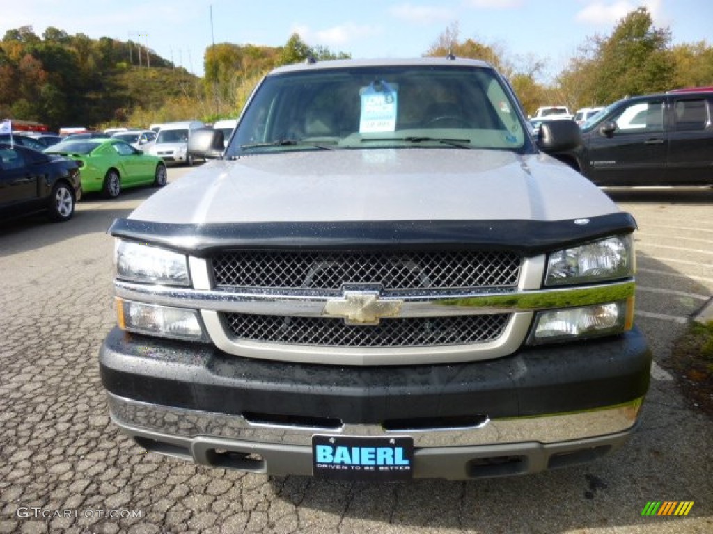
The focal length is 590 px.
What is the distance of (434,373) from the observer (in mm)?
2014

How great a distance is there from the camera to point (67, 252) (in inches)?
312

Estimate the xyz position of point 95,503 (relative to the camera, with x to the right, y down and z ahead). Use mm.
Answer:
(-1148, 1038, 2594)

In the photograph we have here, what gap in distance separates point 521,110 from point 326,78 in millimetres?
1260

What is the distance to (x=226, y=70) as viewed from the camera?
62906 millimetres

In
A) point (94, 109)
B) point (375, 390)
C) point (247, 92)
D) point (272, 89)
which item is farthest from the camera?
point (94, 109)

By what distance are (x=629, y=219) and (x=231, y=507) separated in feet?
6.53

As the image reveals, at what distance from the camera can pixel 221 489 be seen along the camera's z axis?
267 cm

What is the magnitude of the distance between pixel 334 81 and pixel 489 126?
105cm

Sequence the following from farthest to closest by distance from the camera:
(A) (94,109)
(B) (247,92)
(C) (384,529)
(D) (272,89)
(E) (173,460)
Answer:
(A) (94,109)
(B) (247,92)
(D) (272,89)
(E) (173,460)
(C) (384,529)

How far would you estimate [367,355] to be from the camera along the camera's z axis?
2020 millimetres

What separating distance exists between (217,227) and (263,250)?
197 mm

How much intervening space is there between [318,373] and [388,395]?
0.85ft

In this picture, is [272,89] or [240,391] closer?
[240,391]

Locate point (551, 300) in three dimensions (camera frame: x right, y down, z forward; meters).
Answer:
(0.68, 0.11, 2.04)

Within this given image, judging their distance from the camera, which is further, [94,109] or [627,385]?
[94,109]

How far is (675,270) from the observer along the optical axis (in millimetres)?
6211

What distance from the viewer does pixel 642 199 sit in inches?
448

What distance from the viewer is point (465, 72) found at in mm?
3861

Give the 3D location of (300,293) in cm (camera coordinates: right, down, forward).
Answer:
(-19, 9, 203)

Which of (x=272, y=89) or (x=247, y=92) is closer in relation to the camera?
(x=272, y=89)

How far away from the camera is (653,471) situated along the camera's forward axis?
107 inches

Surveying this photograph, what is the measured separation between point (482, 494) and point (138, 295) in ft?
5.49
